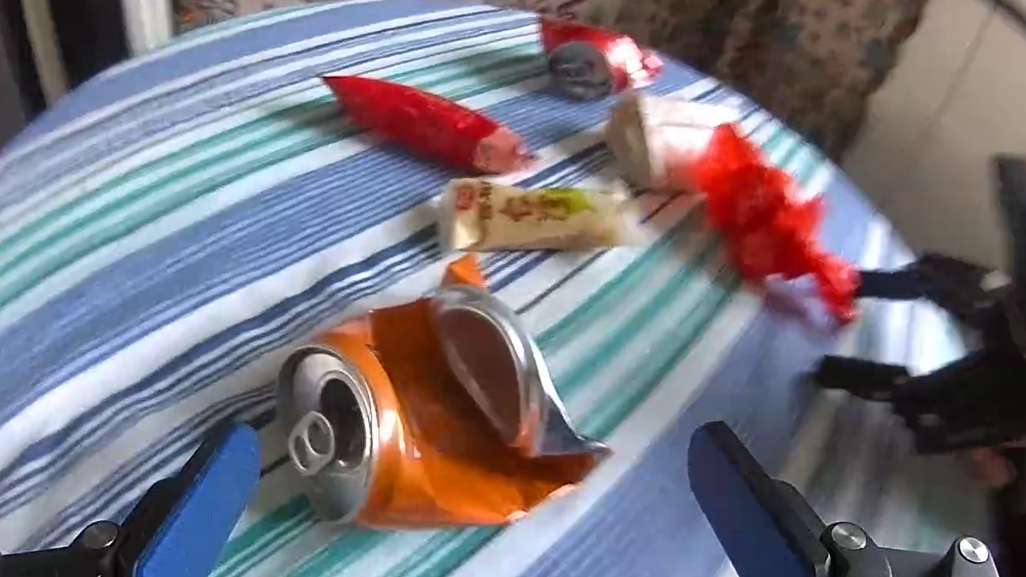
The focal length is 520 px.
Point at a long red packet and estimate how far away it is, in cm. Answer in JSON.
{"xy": [430, 122], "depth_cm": 25.5}
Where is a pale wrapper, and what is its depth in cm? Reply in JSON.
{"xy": [535, 218], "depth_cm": 21.8}
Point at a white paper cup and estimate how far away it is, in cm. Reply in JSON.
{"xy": [652, 134], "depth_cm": 27.1}
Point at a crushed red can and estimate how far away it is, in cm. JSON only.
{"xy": [589, 59], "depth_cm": 31.8}
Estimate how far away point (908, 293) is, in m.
0.227
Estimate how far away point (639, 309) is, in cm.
22.0
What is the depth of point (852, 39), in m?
0.638
